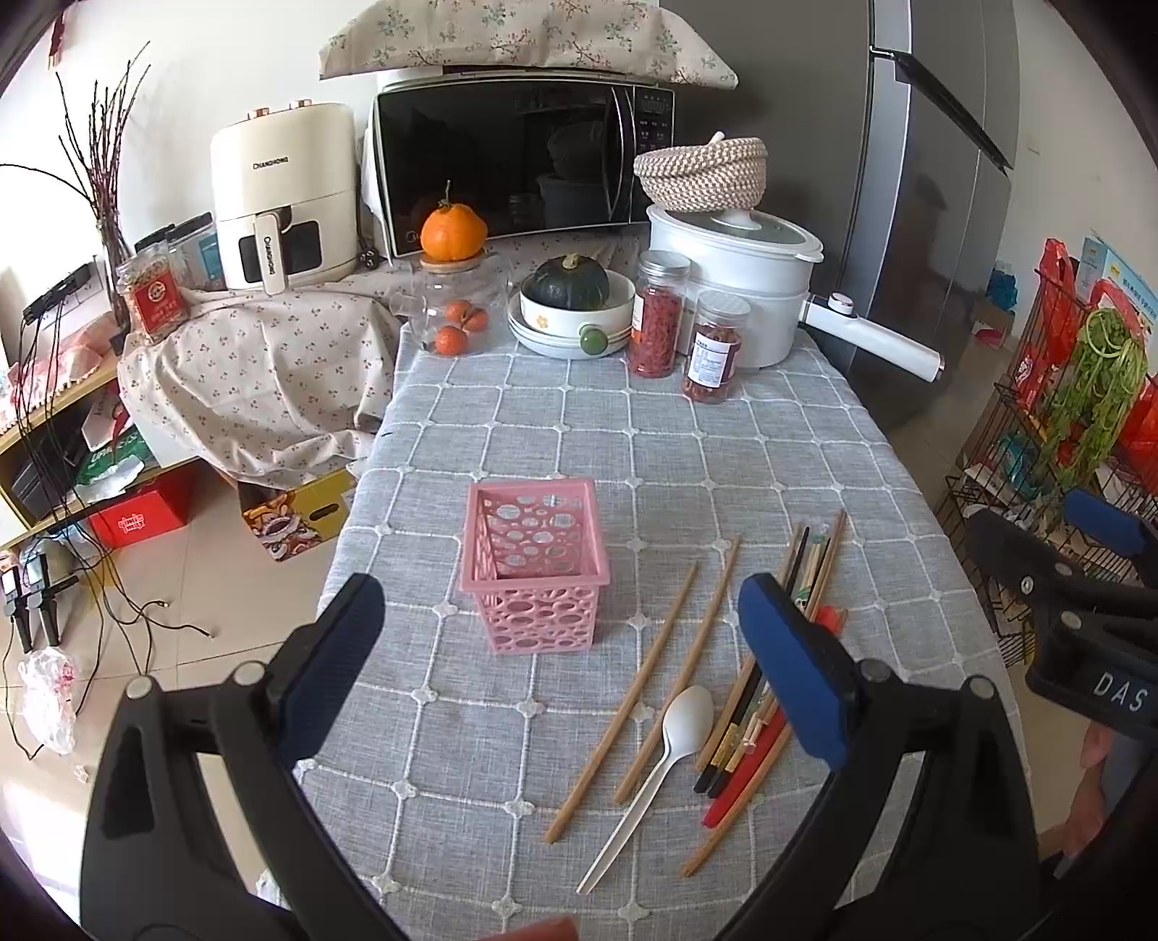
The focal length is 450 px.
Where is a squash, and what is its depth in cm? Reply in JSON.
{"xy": [569, 282], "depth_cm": 50.8}
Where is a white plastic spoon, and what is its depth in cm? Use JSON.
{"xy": [689, 714], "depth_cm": 23.8}
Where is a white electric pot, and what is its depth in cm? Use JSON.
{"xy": [758, 256], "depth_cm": 41.4}
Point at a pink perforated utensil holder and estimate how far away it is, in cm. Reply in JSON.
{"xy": [528, 560], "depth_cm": 31.4}
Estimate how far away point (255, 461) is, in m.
0.58
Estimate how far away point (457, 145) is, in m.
0.47
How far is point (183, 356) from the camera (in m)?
0.47
